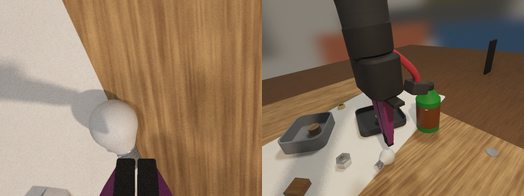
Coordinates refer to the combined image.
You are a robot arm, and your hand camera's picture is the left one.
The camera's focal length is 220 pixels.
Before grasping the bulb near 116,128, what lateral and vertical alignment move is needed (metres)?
It needs 0.013 m left and 0.001 m up.
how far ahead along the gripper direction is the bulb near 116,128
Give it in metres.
Roughly 0.037 m.
